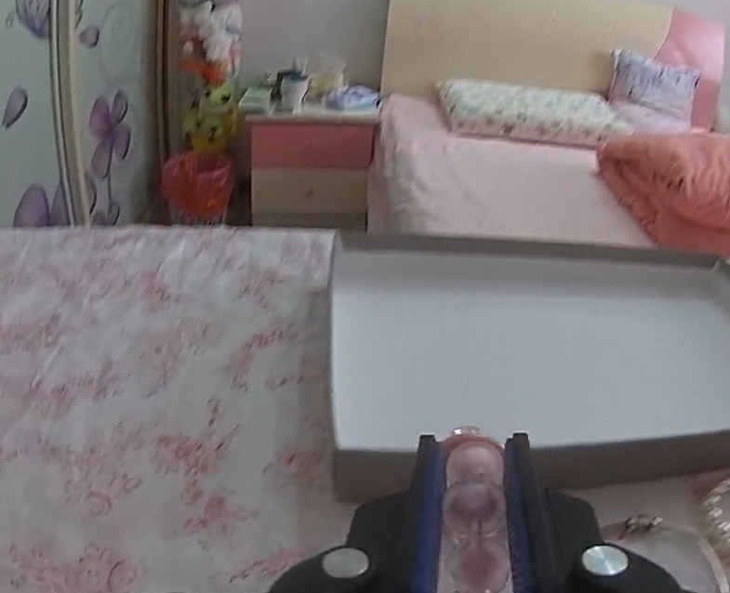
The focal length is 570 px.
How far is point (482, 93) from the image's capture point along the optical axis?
1.92m

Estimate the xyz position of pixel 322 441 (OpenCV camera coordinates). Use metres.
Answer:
(-0.023, 0.071, 0.277)

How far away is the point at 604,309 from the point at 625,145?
4.093 feet

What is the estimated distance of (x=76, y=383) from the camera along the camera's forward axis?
30.2cm

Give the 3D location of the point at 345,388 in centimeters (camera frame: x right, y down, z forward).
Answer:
(-1.1, 5.0, 31.1)

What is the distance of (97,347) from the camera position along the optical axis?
13.08 inches

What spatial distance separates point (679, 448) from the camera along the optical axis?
0.24 metres

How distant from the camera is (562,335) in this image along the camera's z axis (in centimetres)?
36.2

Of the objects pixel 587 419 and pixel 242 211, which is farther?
pixel 242 211

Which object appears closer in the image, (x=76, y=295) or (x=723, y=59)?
(x=76, y=295)

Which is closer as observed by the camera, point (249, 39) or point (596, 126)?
point (596, 126)

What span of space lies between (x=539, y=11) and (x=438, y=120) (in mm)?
657

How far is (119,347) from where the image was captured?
333 mm

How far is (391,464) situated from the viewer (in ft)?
0.76

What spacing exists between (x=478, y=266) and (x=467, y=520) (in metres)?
0.31

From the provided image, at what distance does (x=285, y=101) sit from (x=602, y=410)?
1861 millimetres

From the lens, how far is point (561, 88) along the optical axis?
210.4 cm
